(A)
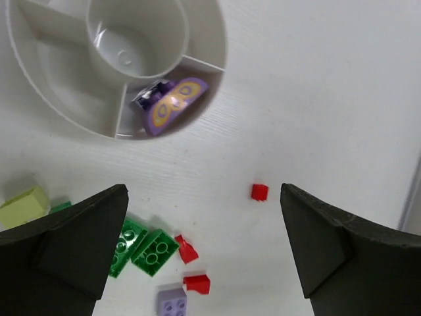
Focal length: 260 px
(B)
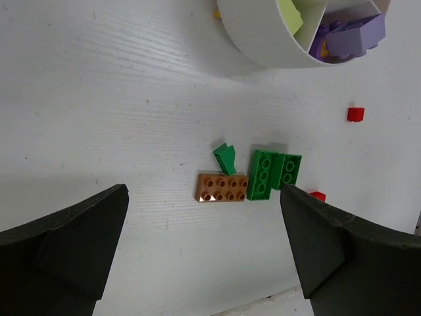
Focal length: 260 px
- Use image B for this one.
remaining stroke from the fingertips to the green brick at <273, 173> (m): 0.112
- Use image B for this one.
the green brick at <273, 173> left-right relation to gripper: right
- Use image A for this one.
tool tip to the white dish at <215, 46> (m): 0.132
